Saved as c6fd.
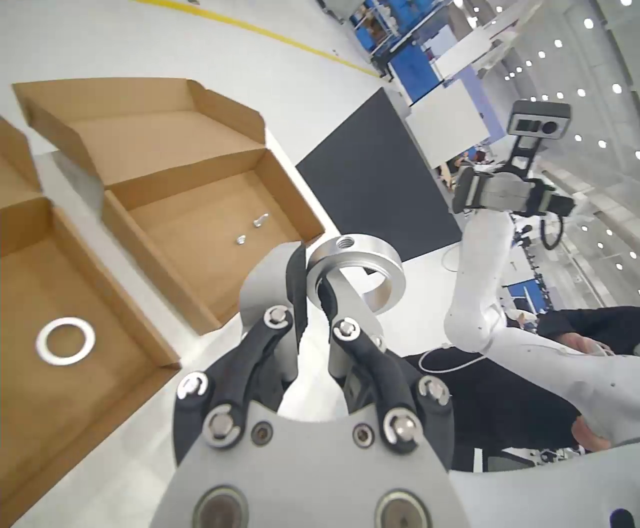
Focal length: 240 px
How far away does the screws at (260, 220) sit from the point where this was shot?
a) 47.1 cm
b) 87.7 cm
a
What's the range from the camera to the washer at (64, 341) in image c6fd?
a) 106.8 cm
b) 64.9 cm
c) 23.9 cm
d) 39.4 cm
c
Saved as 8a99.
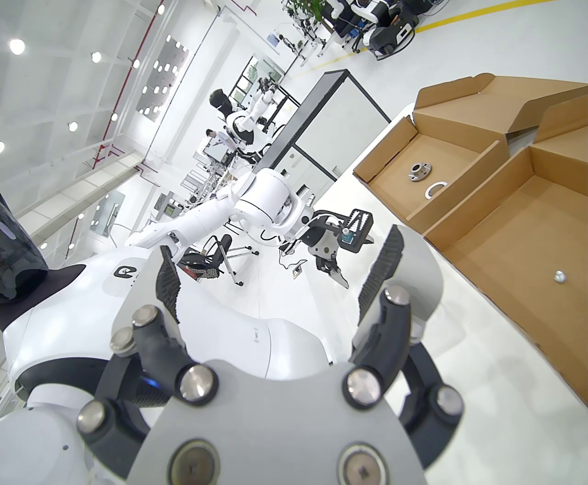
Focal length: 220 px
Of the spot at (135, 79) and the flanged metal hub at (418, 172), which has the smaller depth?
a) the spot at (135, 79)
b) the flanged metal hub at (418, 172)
b
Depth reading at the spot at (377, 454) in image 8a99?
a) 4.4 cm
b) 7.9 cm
a
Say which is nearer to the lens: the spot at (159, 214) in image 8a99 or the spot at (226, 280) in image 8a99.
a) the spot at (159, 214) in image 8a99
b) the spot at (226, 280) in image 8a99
b
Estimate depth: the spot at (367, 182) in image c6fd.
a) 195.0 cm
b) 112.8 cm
b
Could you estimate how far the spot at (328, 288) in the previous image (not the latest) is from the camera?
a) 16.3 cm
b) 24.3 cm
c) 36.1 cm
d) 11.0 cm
d
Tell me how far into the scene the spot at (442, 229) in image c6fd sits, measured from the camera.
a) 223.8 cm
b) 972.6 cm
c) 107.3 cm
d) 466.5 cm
c
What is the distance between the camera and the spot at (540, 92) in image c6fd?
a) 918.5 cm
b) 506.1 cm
b
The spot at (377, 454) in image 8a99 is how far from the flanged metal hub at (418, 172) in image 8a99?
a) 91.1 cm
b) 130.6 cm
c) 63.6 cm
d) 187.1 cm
c
